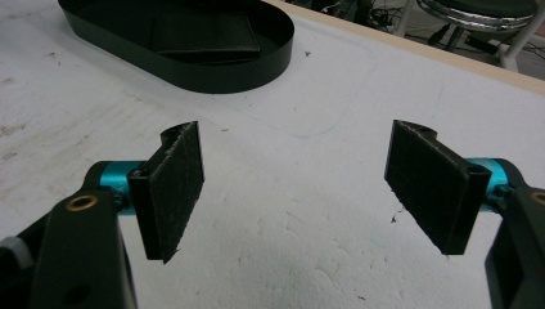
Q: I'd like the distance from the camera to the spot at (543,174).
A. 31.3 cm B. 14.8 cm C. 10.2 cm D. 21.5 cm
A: D. 21.5 cm
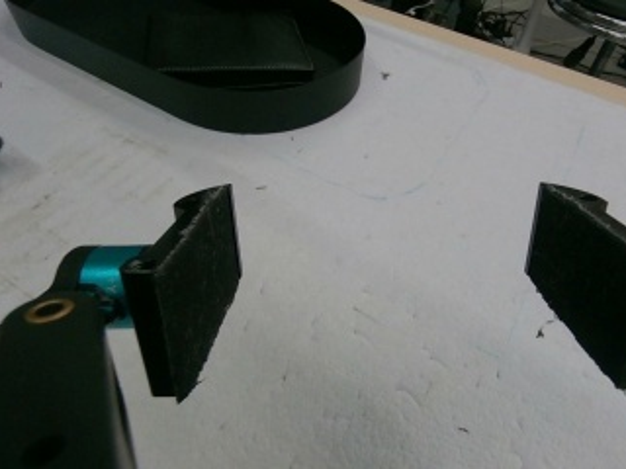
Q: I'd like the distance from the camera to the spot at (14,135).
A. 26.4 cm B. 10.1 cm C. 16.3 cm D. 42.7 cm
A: A. 26.4 cm
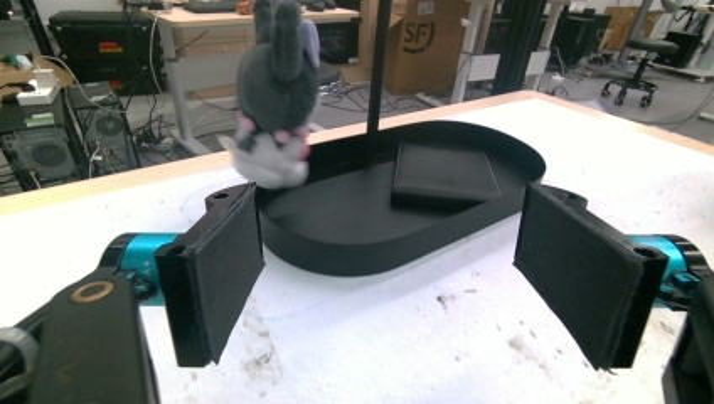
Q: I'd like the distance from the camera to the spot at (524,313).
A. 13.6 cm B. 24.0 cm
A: B. 24.0 cm
